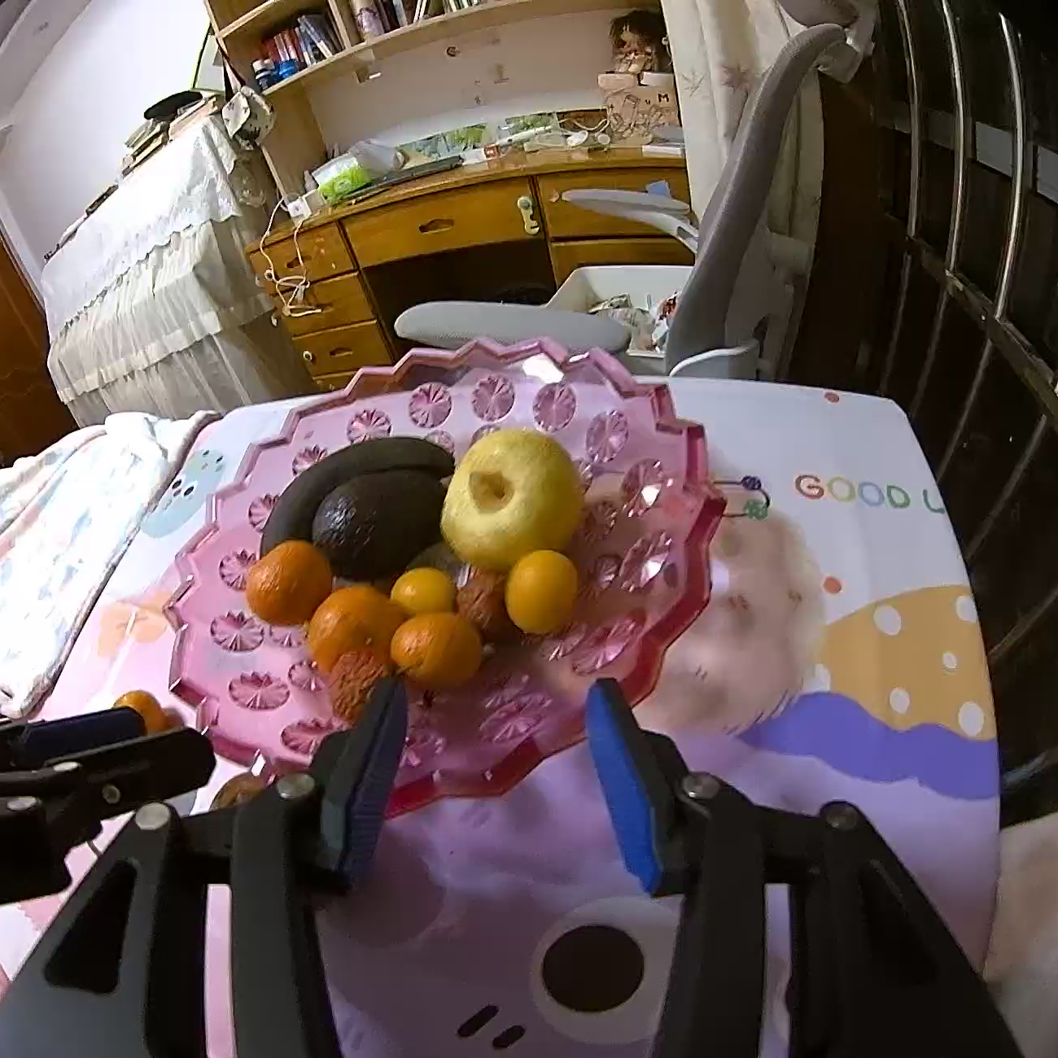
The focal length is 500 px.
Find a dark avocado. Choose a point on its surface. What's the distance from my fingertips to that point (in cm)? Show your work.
Where the fingertips would meet: pixel (500, 697), depth: about 12.9 cm
Dark avocado: pixel (369, 526), depth: about 24.8 cm
Ahead = object depth - fingertip depth = 24.8 - 12.9 = 11.9 cm
Right of the fingertips: about -6.6 cm
Down from the fingertips: about -5.4 cm
Distance = sqrt(ahead^2 + right^2 + down^2) = sqrt(11.9^2 + (-6.6)^2 + (-5.4)^2) = 14.6 cm
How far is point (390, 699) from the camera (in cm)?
11.0
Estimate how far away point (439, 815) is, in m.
0.20
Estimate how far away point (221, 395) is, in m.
1.40
